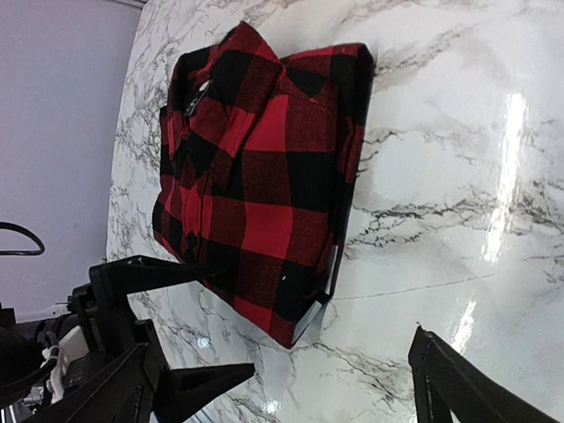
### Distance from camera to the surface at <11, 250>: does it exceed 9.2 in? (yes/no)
Yes

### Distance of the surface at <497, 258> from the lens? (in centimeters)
~13 cm

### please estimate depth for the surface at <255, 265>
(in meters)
~0.22 m

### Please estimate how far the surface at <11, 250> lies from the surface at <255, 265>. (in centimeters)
~72 cm

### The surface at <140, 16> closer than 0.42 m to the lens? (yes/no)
No

